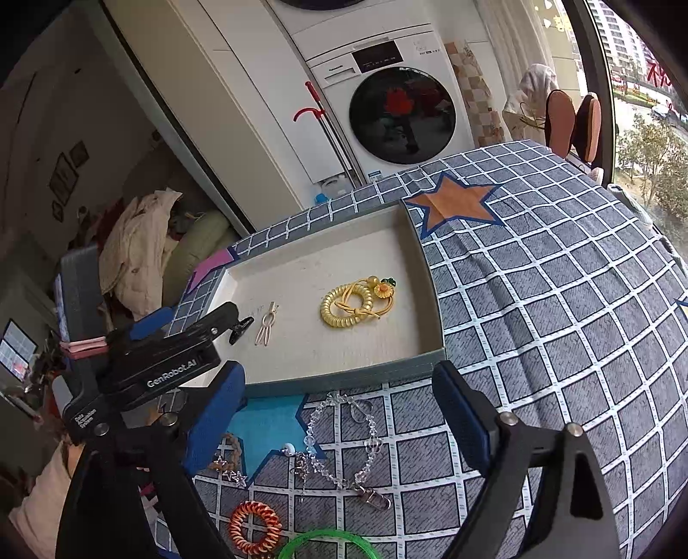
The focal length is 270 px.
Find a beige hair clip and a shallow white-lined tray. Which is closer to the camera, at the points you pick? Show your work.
Beige hair clip: at (266, 327), depth ≈ 30.2 cm
Shallow white-lined tray: at (344, 373), depth ≈ 18.6 cm
Comparison: 18.6 < 30.2
Answer: shallow white-lined tray
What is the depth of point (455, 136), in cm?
100.3
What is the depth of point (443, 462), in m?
0.14
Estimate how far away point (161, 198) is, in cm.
100.2
